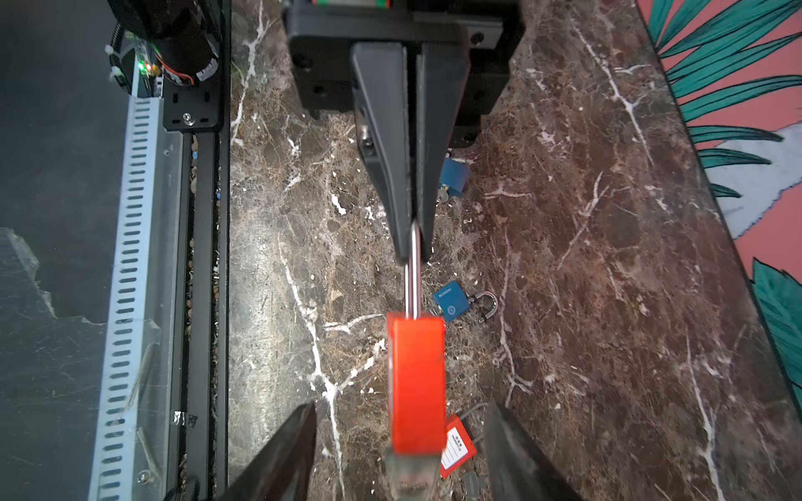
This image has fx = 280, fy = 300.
Q: Reading the photo as a north-up map, which of the red block-bodied padlock seen at 417,377 or the steel shackle seen at 412,286 would you reach first when walking in from its northern edge?
A: The steel shackle
Q: Suppose the photo is turned upside down. Does the steel shackle seen at 412,286 end up nearer the bottom than the red block-bodied padlock seen at 417,377?
A: Yes
